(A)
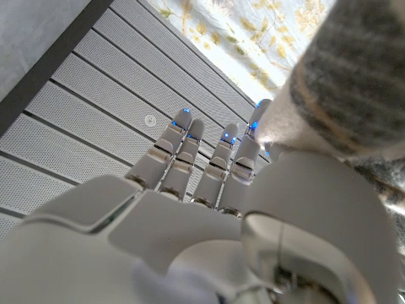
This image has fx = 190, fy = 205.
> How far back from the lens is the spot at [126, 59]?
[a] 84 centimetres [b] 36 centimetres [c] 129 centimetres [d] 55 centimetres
[c] 129 centimetres
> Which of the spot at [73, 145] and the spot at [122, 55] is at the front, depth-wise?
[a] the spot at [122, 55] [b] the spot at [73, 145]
[b] the spot at [73, 145]
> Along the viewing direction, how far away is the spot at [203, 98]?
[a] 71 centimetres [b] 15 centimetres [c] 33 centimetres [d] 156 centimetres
[d] 156 centimetres
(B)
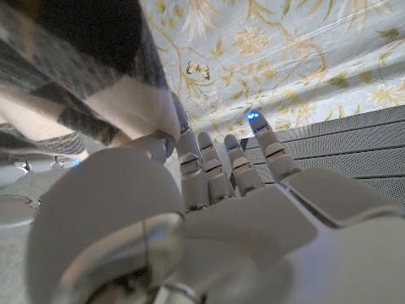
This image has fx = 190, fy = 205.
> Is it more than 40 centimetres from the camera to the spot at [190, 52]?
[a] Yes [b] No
[a] Yes
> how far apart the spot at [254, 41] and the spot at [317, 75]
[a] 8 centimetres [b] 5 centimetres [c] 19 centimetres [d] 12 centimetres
[c] 19 centimetres
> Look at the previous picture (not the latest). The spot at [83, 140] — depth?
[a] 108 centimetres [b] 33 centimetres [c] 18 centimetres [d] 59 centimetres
[a] 108 centimetres
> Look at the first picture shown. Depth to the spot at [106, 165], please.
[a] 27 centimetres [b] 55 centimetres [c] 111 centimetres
[c] 111 centimetres
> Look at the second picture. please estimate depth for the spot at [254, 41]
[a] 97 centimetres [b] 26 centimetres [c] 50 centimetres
[c] 50 centimetres
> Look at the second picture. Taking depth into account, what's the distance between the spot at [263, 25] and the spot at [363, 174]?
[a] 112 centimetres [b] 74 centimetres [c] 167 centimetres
[a] 112 centimetres
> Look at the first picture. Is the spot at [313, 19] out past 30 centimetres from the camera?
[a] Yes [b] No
[a] Yes
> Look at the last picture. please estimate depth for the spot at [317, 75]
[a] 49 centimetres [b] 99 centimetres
[a] 49 centimetres
